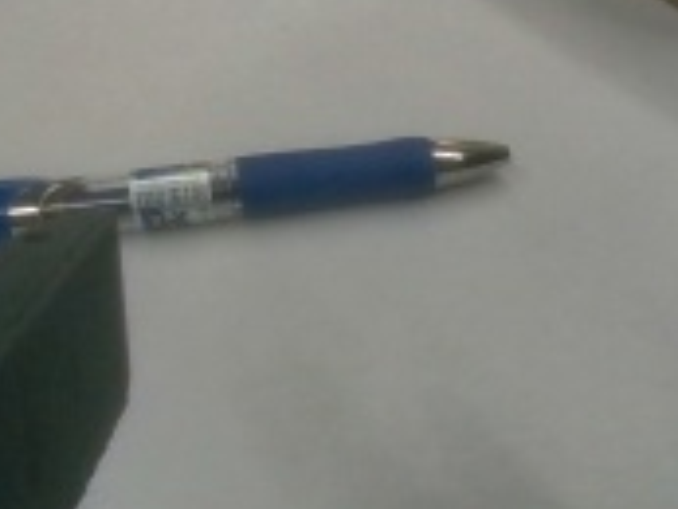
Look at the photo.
[INFO] the point at <9, 37> behind the point at <421, 452> (depth): 2.3 in
[INFO] sensor-to-point at <433, 115> distance: 7.3 in
[INFO] farther item, the point at <154, 487> vs the point at <96, 107>: The point at <96, 107>
